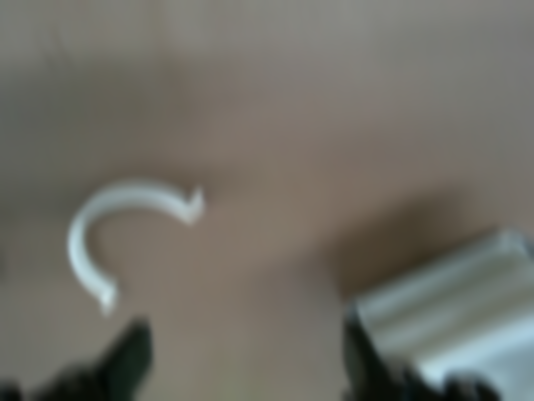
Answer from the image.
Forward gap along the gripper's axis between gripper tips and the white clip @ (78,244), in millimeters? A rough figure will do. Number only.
205
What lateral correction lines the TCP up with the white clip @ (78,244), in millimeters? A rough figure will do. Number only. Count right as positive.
-210
